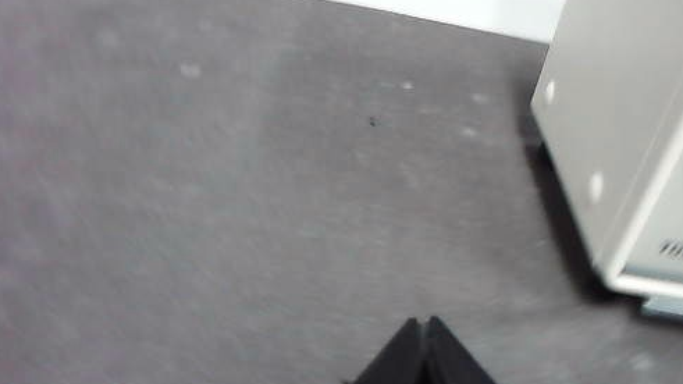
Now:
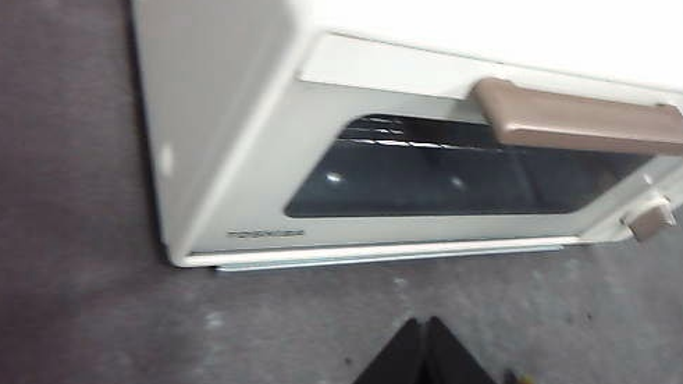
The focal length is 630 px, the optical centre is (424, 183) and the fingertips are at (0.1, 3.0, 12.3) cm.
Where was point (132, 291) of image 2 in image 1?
[562, 318]
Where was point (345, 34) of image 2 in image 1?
out of view
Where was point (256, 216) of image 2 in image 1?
out of view
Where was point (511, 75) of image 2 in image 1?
out of view
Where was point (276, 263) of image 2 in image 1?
out of view
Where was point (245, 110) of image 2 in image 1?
out of view
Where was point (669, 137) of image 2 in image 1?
out of view
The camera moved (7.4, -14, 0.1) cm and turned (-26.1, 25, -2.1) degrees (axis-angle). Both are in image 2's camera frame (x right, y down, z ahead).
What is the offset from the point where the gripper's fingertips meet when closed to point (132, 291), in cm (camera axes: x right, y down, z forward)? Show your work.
Match in image 1: (562, 318)
Lens distortion: small
Without the rotation = (562, 318) rotated by (26.1, -25, 2.1) degrees = (278, 21)
Shift in y = 21 − 291 = -270 px
Pixels from centre = 21 − 183 = -162 px
Depth = (focal length × move down − pixels from centre × move ahead) / shift = (630 × (-14) − (-162) × 0.1) / (-270) = (-8820 − (-16.2)) / (-270) = -8803.8 / (-270) = 32.6 cm
Right of the camera = (x − centre x) × depth / focal length = (132 − 424) × 32.6 / 630 = -15.1 cm
Down from the camera = (y − centre y) × depth / focal length = (291 − 183) × 32.6 / 630 = 5.6 cm
Offset = (right, down, depth) − fingertips = (-15.1, 5.6, 32.6) − (0.1, 3.0, 12.3) = (-15.2, 2.6, 20.3) cm
Between the fingers? no
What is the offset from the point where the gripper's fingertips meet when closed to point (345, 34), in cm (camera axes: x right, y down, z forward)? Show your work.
Match in image 1: out of view, so can't triangulate
Estimated depth ≈ 20.7 cm
Right of the camera = (x − centre x) × depth / focal length = (345 − 424) × 20.7 / 630 = -2.6 cm
Down from the camera = (y − centre y) × depth / focal length = (34 − 183) × 20.7 / 630 = -4.9 cm
Offset = (right, down, depth) − fingertips = (-2.6, -4.9, 20.7) − (0.1, 3.0, 12.3) = (-2.7, -7.9, 8.4) cm
Between the fingers? no
